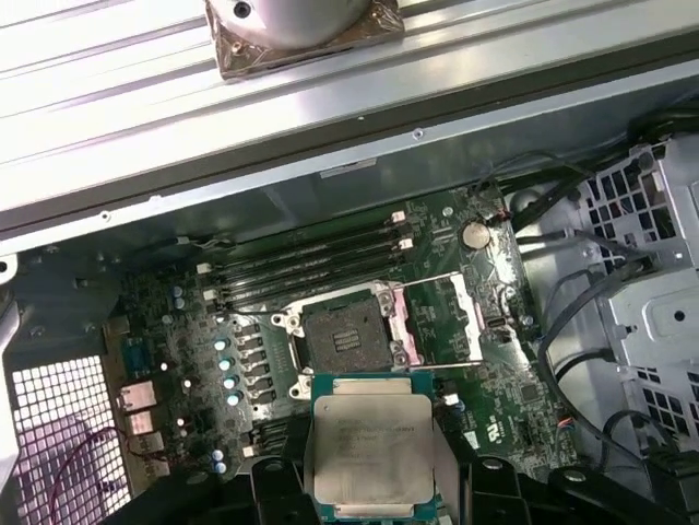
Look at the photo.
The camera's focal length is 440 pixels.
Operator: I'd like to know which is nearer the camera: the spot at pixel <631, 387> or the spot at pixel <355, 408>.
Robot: The spot at pixel <355, 408>
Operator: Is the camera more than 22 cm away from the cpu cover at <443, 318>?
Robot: Yes
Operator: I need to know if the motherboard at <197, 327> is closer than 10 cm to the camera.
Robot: No
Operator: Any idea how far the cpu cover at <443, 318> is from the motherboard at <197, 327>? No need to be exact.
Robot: About 19 cm
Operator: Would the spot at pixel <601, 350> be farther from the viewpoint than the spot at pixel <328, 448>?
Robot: Yes
